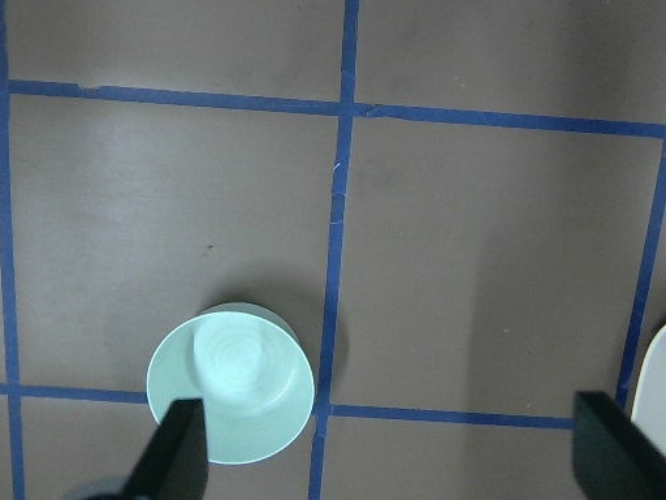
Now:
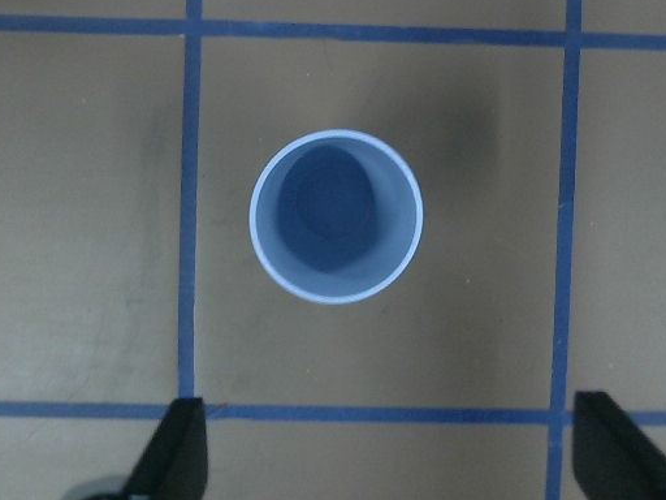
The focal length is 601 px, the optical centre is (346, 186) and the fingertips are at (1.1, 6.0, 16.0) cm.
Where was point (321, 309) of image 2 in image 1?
[472, 22]
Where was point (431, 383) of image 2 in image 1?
[564, 94]
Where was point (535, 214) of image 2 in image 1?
out of view
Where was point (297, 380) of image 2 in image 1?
[445, 86]
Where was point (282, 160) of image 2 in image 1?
out of view
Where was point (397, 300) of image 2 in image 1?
[541, 17]
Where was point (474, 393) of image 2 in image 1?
[601, 106]
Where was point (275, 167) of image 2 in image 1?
out of view
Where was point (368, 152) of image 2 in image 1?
out of view
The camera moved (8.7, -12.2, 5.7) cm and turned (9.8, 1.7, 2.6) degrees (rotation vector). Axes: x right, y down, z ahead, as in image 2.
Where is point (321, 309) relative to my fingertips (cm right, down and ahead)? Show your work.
Match in image 1: (472, 22)
Lens distortion: small
Corrected for the turn = (472, 22) rotated by (-9.8, -1.7, -2.6) degrees = (445, 124)
Disparity in y = 124 - 309 = -185 px
Pixels from centre = 124 - 186 = -62 px
Depth = (focal length * move down - pixels from centre * move ahead) / disparity = (601 * (-12.2) - (-62) * 5.7) / (-185) = (-7332.2 - (-353.4)) / (-185) = -6978.8 / (-185) = 37.7 cm
Right of the camera = (x - centre x) * depth / focal length = (321 - 346) * 37.7 / 601 = -1.6 cm
Down from the camera = (y - centre y) * depth / focal length = (309 - 186) * 37.7 / 601 = 7.7 cm
From the fingertips = (right, down, depth) - fingertips = (-1.6, 7.7, 37.7) - (1.1, 6.0, 16.0) = (-2.7, 1.7, 21.7) cm
Is that point where the fingertips would close? no
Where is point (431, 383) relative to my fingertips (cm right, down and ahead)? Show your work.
Match in image 1: (564, 94)
Lens distortion: small
Corrected for the turn = (564, 94) rotated by (-9.8, -1.7, -2.6) degrees = (539, 189)
Disparity in y = 189 - 383 = -194 px
Pixels from centre = 189 - 186 = 3 px
Depth = (focal length * move down - pixels from centre * move ahead) / disparity = (601 * (-12.2) - 3 * 5.7) / (-194) = (-7332.2 - 17.1) / (-194) = -7349.3 / (-194) = 37.9 cm
Right of the camera = (x - centre x) * depth / focal length = (431 - 346) * 37.9 / 601 = 5.4 cm
Down from the camera = (y - centre y) * depth / focal length = (383 - 186) * 37.9 / 601 = 12.4 cm
From the fingertips = (right, down, depth) - fingertips = (5.4, 12.4, 37.9) - (1.1, 6.0, 16.0) = (4.3, 6.4, 21.9) cm
Is that point where the fingertips would close? no
